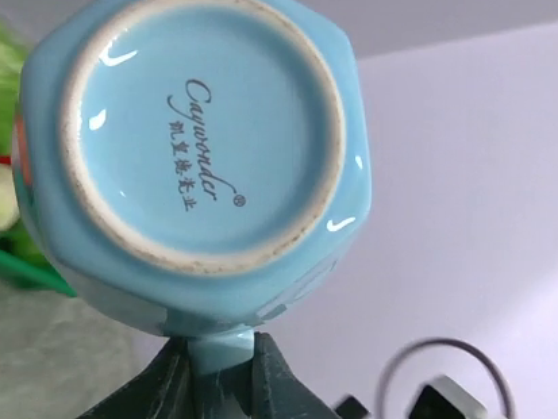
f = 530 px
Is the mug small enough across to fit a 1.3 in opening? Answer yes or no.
no

